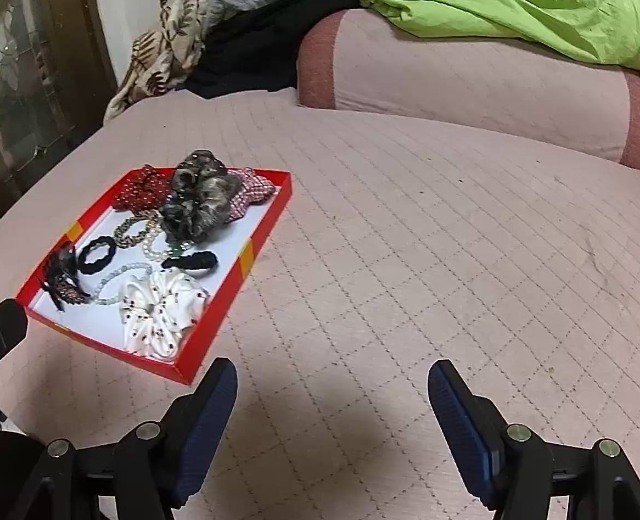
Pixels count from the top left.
the surface at x=448, y=122 z-depth = 23.0 inches
the surface at x=183, y=329 camera range = 9.1 inches
the surface at x=507, y=295 camera distance = 10.8 inches
closer to viewer the surface at x=542, y=228 vs the surface at x=507, y=454 = The surface at x=507, y=454
depth at the surface at x=338, y=480 = 7.0 inches
camera-to-surface at x=161, y=95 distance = 30.7 inches
the surface at x=183, y=329 to the surface at x=542, y=228 straight line = 15.1 inches
